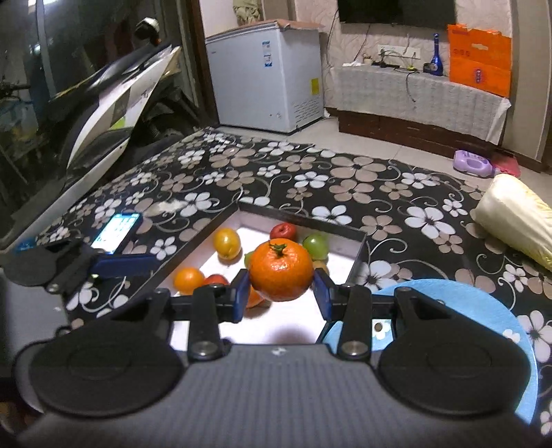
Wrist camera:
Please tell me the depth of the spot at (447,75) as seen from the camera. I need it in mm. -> ~1321 millimetres.
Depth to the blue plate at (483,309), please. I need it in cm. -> ~17.1 centimetres.
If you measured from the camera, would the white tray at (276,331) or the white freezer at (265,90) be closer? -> The white tray.
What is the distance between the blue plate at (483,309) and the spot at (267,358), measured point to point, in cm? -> ~23.5 centimetres.
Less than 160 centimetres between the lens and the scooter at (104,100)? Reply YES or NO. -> YES.
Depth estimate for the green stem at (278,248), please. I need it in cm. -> ~13.9 centimetres.
